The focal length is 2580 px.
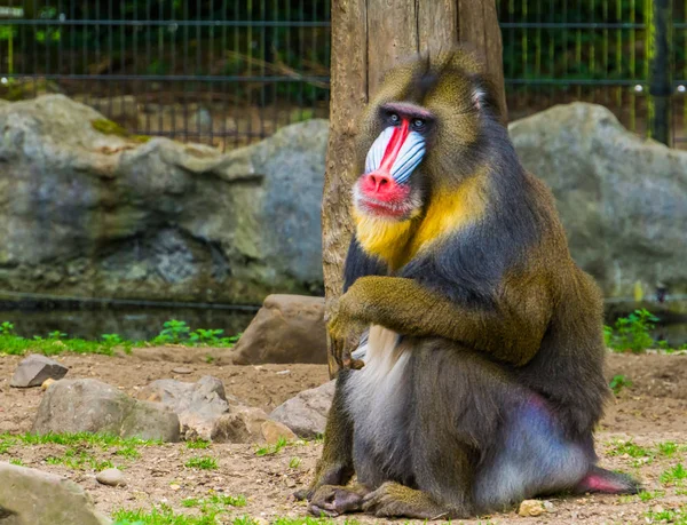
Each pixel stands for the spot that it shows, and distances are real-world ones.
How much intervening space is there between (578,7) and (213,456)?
17.0 meters

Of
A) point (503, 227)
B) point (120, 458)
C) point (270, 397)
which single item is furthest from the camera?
point (270, 397)

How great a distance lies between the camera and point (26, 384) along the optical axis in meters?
15.5

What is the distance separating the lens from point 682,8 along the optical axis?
35500 mm

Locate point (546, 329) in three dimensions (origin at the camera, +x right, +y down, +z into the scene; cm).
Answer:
(80, 26, 1010)

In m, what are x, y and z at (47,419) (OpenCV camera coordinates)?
(-1.50, 0.79, 13.02)

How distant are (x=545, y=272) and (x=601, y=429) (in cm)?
503

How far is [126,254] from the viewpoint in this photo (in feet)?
79.4

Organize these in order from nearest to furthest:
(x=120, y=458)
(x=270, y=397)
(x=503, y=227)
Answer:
1. (x=503, y=227)
2. (x=120, y=458)
3. (x=270, y=397)

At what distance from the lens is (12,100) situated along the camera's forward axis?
28062 mm

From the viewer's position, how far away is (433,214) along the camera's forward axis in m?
9.57

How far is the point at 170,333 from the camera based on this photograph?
20.8 meters

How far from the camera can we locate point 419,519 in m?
9.76

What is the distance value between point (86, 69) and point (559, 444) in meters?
18.8

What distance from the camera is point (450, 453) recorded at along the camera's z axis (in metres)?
9.77

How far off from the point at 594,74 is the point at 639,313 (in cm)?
1050

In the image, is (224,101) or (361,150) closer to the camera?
(361,150)

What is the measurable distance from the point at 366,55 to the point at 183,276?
10290 mm

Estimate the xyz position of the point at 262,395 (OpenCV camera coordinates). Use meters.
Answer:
(-0.50, 0.82, 15.98)

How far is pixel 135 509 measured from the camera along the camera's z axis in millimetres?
9852

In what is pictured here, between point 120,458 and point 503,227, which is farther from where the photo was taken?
point 120,458

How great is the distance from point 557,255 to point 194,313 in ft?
44.4

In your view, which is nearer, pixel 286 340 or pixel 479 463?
pixel 479 463
